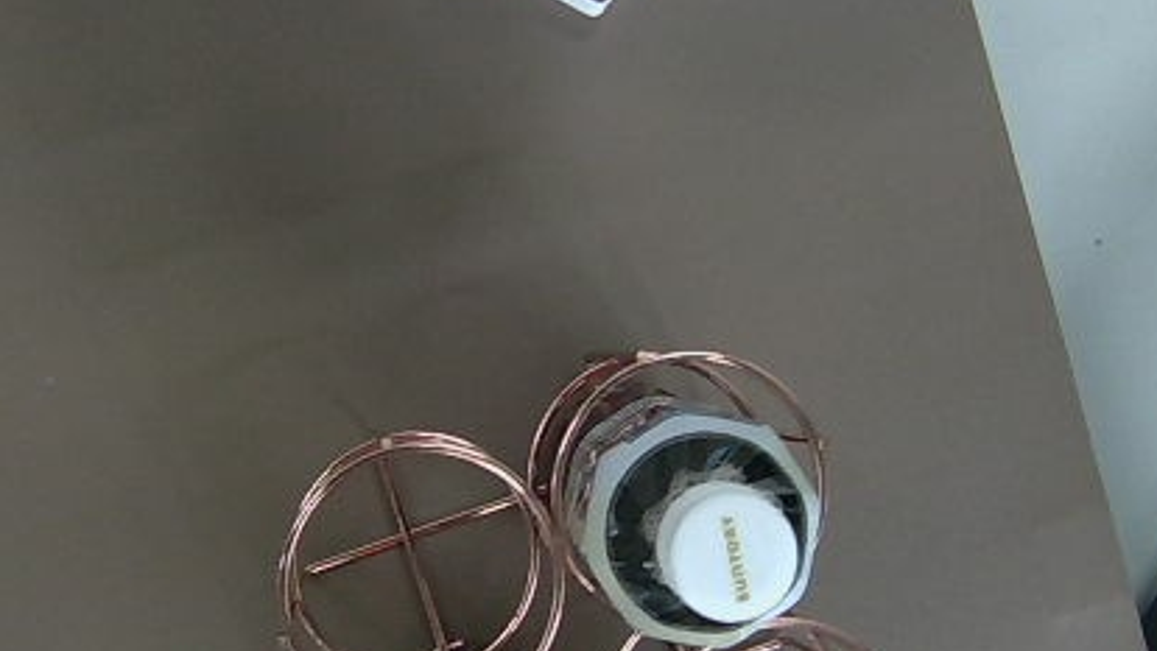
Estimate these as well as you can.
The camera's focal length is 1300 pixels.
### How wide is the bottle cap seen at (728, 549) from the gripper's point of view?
3.2 cm

